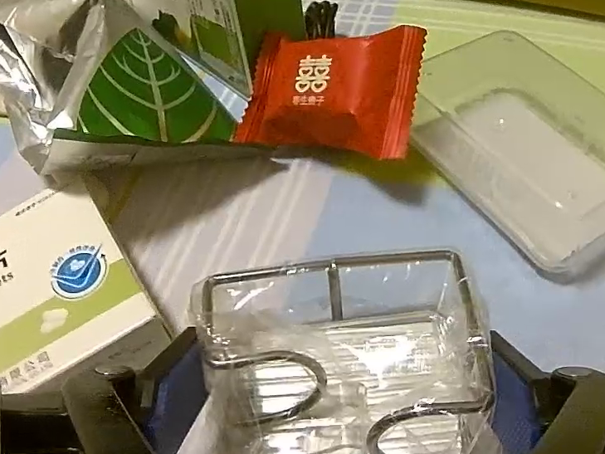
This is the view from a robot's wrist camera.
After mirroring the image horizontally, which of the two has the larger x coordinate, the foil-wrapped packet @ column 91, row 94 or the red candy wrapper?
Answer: the foil-wrapped packet
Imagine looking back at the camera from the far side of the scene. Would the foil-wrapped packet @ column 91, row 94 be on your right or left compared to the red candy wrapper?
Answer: right
